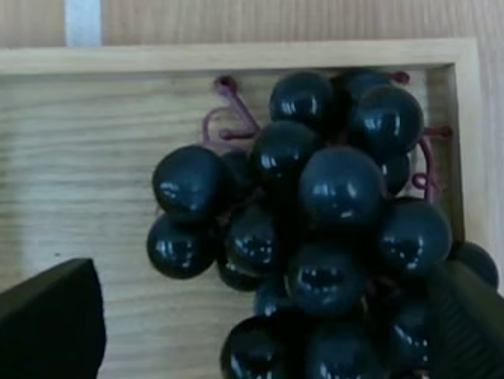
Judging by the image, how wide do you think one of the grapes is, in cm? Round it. 2 centimetres
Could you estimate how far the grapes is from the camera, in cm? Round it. 14 centimetres
